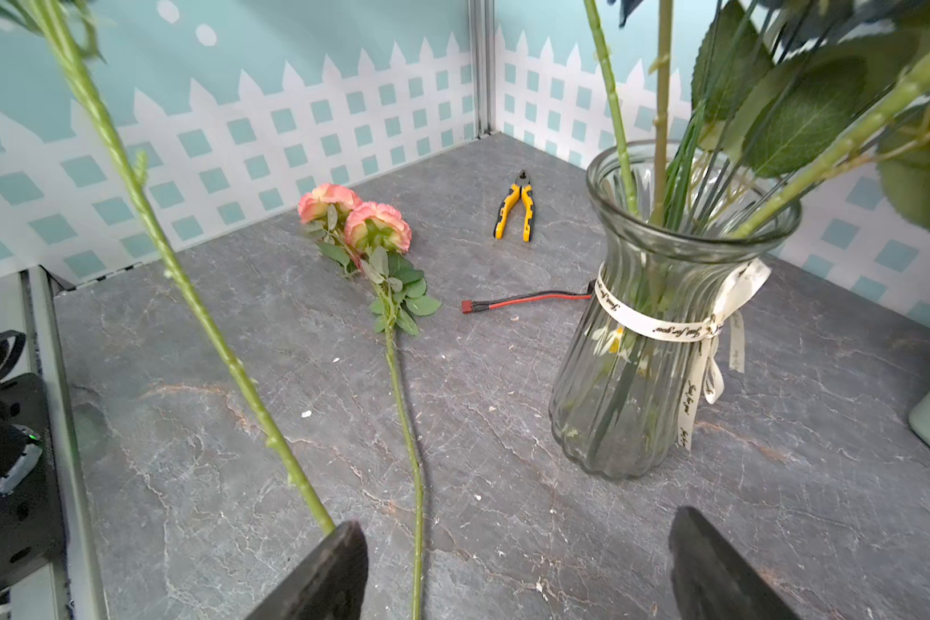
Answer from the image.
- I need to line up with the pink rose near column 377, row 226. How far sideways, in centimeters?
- 17.0 cm to the left.
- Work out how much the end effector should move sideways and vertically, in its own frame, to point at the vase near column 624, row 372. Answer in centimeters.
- The gripper should go 7.0 cm to the right and 4.2 cm down.
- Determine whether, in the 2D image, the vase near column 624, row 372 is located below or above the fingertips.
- The vase near column 624, row 372 appears above the fingertips in the 2D image.
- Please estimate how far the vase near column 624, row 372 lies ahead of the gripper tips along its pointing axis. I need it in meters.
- About 0.146 m along the axis.
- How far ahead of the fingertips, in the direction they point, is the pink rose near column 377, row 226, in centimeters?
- 41.5 cm more.
